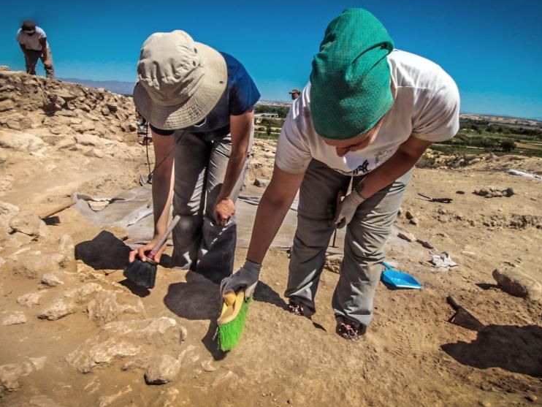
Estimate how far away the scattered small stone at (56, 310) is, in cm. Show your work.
Edge pixels: (38, 317), (73, 300)
Actual size: about 18.7 cm
Size in pixels = sqrt((73 - 38)^2 + (317 - 300)^2) = 39 px
Focal length: about 340 px
Distance from the camera = focal length * actual size / size in pixels = 340 * 18.7 / 39 = 163.0 cm
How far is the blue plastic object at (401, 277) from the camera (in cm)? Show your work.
Edge pixels: (382, 270), (420, 288)
Actual size: about 35.2 cm
Size in pixels = sqrt((420 - 382)^2 + (288 - 270)^2) = 42 px
Distance from the camera = focal length * actual size / size in pixels = 340 * 35.2 / 42 = 285.0 cm
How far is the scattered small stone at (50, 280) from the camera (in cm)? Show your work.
Edge pixels: (40, 280), (64, 283)
Actual size: about 12.4 cm
Size in pixels = sqrt((64 - 40)^2 + (283 - 280)^2) = 24 px
Distance from the camera = focal length * actual size / size in pixels = 340 * 12.4 / 24 = 175.7 cm
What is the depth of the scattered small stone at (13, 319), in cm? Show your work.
Edge pixels: (2, 320), (27, 317)
Actual size: about 11.2 cm
Size in pixels = sqrt((27 - 2)^2 + (320 - 317)^2) = 25 px
Distance from the camera = focal length * actual size / size in pixels = 340 * 11.2 / 25 = 152.3 cm
